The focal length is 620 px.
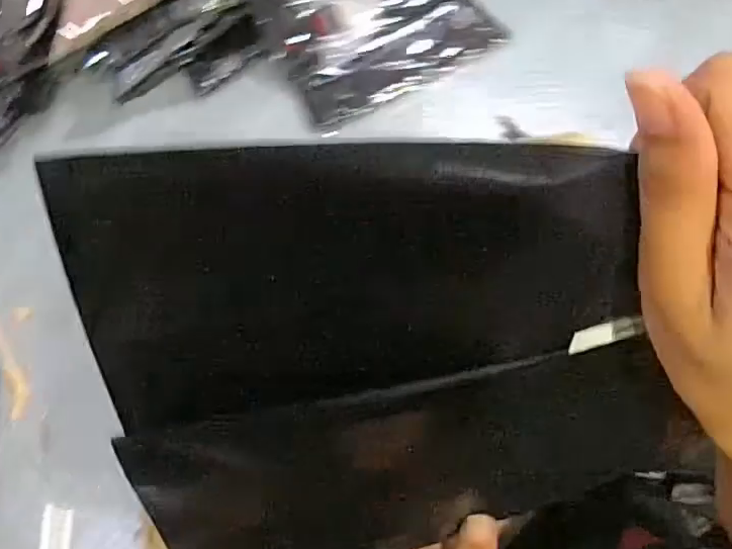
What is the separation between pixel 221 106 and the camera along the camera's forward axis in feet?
2.025

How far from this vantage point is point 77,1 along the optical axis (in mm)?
610

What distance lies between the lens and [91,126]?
69.2 centimetres

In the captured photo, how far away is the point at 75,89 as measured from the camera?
0.690 m
